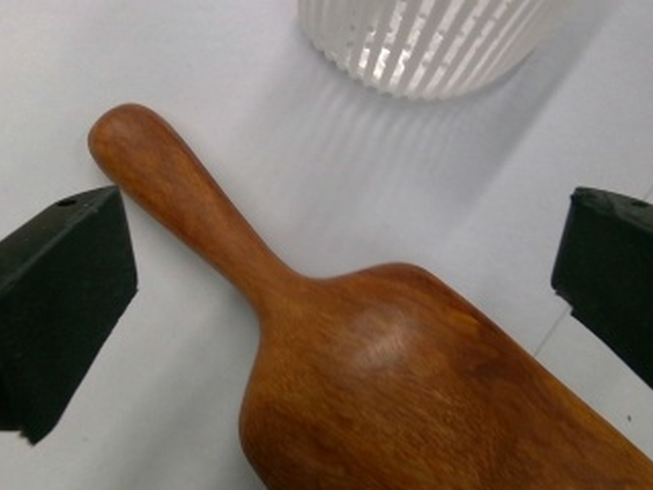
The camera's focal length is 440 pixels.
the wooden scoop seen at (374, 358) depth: 12.6 cm
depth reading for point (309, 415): 12.3 cm
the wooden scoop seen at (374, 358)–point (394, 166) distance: 8.7 cm
